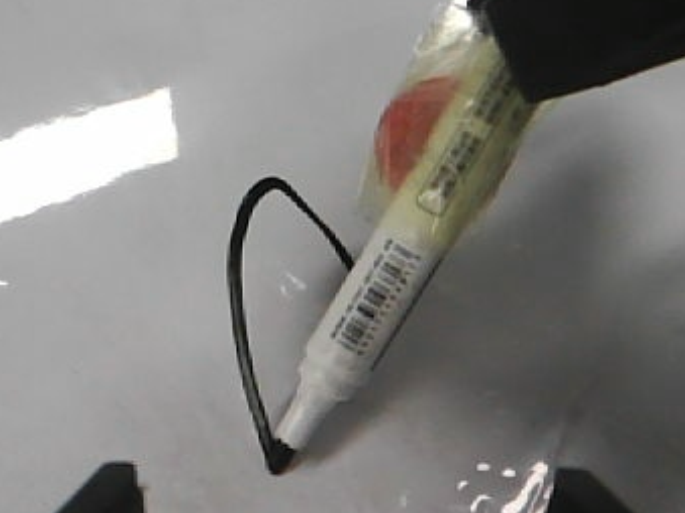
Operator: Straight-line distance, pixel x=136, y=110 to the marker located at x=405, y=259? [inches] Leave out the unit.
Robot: 2.7
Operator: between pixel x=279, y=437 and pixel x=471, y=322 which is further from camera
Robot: pixel x=471, y=322
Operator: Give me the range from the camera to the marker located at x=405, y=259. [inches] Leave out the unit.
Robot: 7.9
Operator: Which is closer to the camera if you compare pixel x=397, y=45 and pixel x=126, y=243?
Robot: pixel x=126, y=243
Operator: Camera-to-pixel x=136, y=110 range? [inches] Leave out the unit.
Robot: 8.7
